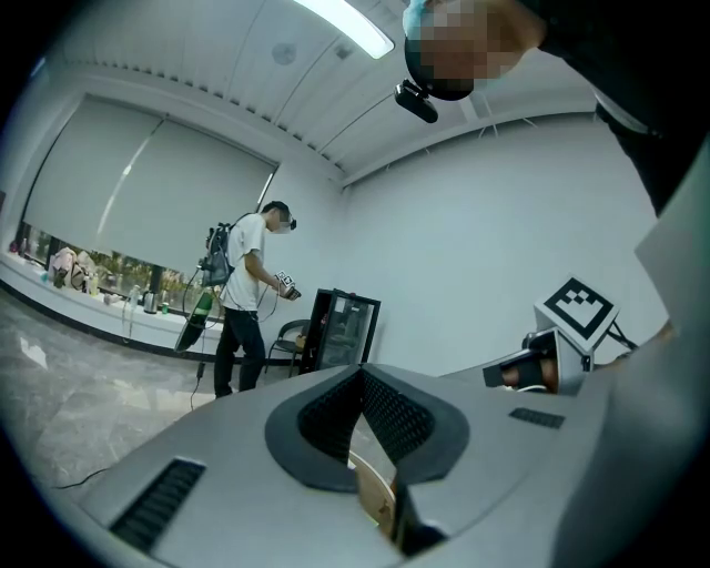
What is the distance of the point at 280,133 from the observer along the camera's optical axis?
1669mm

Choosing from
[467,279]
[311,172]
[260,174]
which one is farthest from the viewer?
[311,172]

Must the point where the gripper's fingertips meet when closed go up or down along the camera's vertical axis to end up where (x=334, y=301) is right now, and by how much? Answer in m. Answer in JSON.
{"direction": "down", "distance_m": 0.095}

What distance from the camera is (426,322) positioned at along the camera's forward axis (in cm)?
119.5

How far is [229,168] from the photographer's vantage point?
5.151 ft

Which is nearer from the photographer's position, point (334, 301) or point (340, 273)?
point (334, 301)

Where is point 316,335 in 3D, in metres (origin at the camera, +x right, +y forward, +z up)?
(-0.399, 1.543, -0.514)

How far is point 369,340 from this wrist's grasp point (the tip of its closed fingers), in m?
1.251

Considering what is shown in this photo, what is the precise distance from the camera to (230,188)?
1625 mm

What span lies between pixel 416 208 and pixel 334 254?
130.2cm

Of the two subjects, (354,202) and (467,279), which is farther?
(354,202)

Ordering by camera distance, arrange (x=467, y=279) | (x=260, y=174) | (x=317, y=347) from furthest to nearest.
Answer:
(x=260, y=174)
(x=317, y=347)
(x=467, y=279)

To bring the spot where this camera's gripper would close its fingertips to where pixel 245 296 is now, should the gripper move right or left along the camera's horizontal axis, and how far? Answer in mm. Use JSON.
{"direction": "left", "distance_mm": 723}

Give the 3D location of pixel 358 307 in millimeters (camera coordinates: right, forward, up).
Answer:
(5, 1322, -205)

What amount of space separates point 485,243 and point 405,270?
67.9 cm

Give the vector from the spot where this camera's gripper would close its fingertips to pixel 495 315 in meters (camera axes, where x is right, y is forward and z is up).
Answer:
(0.847, 0.755, -0.156)

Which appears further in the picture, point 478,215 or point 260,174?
point 260,174

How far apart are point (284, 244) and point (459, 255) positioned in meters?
1.898

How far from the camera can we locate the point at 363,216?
2.109 metres

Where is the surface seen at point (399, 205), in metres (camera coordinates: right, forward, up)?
(0.450, 1.691, 0.828)

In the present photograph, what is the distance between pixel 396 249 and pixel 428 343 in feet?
2.966

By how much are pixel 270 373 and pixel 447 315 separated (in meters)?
1.911

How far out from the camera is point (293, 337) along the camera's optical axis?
199.2 centimetres

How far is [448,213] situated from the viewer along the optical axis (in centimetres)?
126.2

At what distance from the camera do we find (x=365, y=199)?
218.7 cm

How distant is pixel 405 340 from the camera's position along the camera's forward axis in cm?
127.9

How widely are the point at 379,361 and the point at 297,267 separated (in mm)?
1486
